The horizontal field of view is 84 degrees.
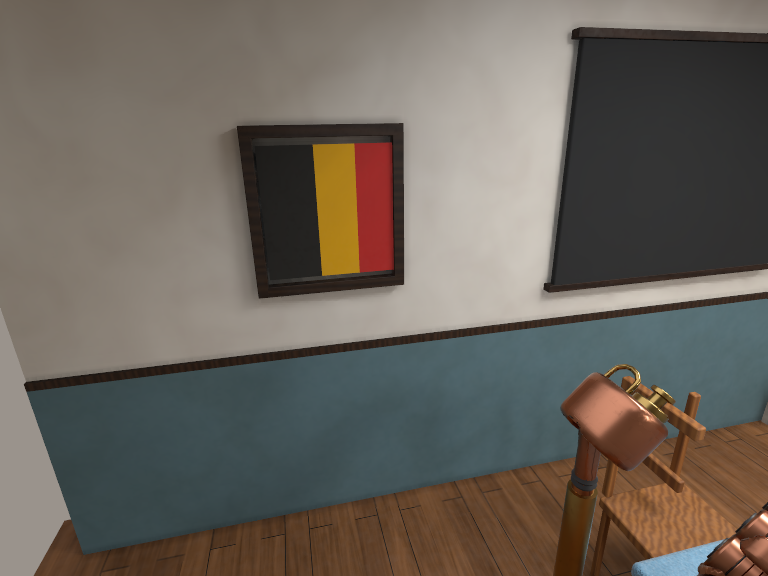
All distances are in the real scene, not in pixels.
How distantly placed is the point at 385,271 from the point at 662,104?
1612 mm

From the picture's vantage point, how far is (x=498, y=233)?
2.21m

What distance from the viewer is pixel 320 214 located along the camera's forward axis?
1.93 m

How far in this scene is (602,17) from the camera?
197.6cm

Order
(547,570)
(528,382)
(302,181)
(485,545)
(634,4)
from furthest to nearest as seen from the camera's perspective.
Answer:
(528,382) > (485,545) > (547,570) > (634,4) > (302,181)

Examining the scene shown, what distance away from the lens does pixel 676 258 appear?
2468 millimetres

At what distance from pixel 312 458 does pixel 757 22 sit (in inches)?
127.63

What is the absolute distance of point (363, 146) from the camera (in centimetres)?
187.9

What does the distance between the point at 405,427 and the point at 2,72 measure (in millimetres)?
2370

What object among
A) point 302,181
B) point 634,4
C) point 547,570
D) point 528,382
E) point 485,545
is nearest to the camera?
point 302,181

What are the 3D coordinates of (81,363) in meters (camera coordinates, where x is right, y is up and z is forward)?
(-1.381, -0.345, 1.953)

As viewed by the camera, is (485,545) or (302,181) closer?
(302,181)

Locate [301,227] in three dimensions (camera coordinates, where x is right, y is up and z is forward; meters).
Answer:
(-0.373, 0.273, 1.933)

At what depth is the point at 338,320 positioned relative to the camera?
2.17 meters

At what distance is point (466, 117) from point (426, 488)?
6.984 feet

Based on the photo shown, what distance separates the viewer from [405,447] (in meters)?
2.51

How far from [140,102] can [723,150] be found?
2851 mm

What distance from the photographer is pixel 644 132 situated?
2160 millimetres

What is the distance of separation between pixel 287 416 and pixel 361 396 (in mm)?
403

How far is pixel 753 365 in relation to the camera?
296.3cm

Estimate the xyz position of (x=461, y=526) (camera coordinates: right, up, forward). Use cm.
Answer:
(43.0, -132.3, 237.2)

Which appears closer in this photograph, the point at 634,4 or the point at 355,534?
the point at 634,4
